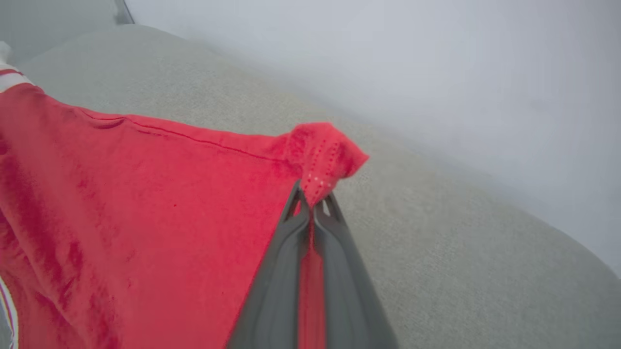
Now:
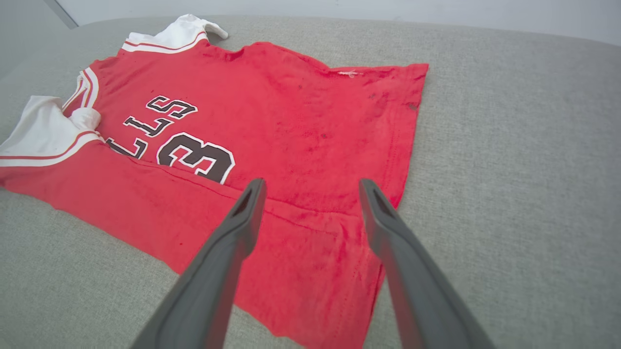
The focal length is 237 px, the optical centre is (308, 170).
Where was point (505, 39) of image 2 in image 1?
[497, 222]
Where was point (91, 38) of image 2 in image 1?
[132, 51]
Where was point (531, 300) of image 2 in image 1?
out of view
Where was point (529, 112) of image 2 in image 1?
[487, 321]
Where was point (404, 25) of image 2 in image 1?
[417, 172]
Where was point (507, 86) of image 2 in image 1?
[480, 284]
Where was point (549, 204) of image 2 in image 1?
out of view
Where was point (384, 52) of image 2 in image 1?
[390, 201]
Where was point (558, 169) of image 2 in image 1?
out of view
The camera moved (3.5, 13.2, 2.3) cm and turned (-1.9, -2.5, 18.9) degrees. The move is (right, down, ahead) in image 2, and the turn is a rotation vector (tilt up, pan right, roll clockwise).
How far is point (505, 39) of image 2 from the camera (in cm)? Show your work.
Match in image 1: (497, 222)
Lens distortion: too large to triangulate
Depth by eye ≈ 27.6 cm
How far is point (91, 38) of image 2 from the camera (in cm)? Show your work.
Match in image 1: (132, 51)
Lens distortion: too large to triangulate
Depth by eye ≈ 44.7 cm
